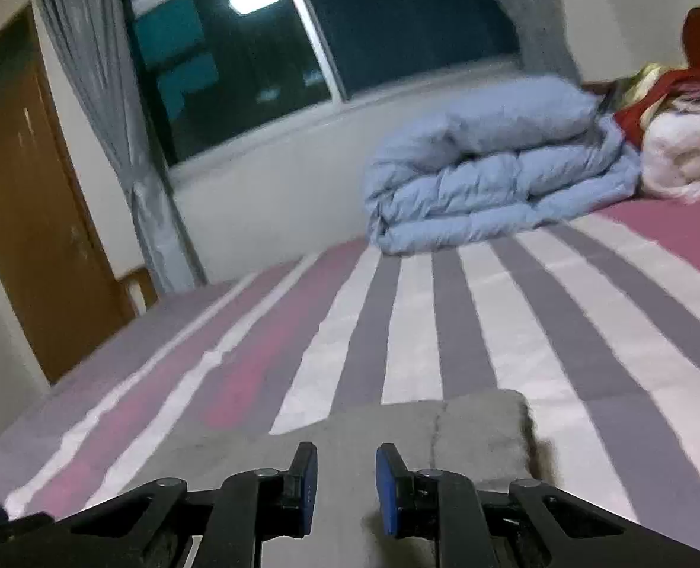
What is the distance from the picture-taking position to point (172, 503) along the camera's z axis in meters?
0.074

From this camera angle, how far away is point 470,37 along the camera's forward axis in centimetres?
152.8

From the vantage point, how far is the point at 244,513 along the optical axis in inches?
2.79

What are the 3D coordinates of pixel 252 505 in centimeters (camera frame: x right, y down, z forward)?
(-1.8, 4.1, 7.4)

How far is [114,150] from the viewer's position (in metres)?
1.601

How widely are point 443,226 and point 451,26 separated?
1.220 meters

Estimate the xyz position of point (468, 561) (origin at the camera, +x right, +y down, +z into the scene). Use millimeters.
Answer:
(18, 42, 56)

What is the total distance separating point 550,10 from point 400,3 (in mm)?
581

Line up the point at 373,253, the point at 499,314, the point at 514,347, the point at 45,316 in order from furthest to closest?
1. the point at 45,316
2. the point at 373,253
3. the point at 499,314
4. the point at 514,347

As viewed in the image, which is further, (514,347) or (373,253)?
(373,253)

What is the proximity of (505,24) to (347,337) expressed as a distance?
1608mm

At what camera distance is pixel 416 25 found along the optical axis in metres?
1.540

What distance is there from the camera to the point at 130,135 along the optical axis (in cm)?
159.3

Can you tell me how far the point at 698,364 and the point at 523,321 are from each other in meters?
0.183

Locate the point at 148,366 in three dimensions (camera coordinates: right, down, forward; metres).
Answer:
(-0.366, 0.141, 0.735)

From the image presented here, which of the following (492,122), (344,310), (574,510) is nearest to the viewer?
(574,510)

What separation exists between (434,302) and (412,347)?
0.107 meters

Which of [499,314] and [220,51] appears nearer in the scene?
[499,314]

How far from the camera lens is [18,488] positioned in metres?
0.427

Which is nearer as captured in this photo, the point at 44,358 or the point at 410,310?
the point at 410,310

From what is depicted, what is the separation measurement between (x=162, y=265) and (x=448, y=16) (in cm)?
153.4

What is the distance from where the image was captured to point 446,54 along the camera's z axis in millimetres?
1559

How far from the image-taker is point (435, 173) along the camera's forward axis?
795 mm
